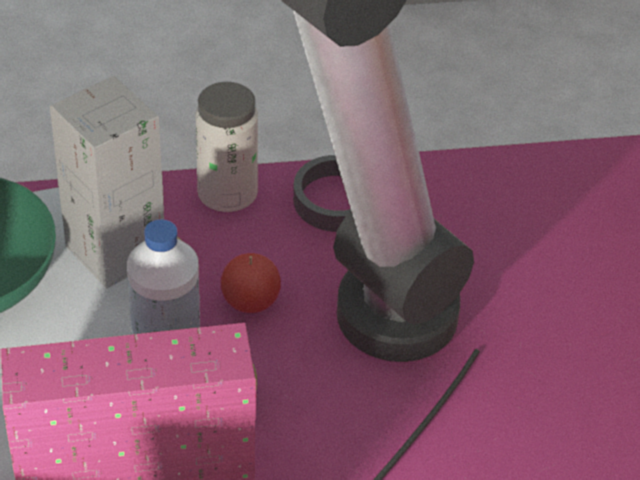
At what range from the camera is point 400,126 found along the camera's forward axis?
1.417m

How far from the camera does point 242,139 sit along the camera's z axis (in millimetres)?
1704

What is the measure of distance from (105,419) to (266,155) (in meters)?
1.582

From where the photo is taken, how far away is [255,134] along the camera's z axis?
1.720 metres

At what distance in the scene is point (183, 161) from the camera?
2946 millimetres

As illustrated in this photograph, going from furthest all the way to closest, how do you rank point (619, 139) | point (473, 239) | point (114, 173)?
point (619, 139) → point (473, 239) → point (114, 173)

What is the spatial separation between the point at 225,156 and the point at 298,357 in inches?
8.79

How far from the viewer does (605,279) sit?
1732mm

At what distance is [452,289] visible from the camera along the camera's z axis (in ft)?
5.311

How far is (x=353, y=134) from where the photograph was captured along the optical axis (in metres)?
1.404

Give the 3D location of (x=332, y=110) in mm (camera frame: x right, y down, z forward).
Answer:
(10, -106, 1387)

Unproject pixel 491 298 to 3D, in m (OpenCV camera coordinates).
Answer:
(0.173, 0.059, 1.709)

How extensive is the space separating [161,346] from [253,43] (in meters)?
1.804

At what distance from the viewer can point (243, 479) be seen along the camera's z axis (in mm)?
1507

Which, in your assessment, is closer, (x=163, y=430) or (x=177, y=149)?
(x=163, y=430)

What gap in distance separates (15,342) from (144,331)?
13.3 cm

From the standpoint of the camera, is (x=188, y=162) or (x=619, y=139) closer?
(x=619, y=139)
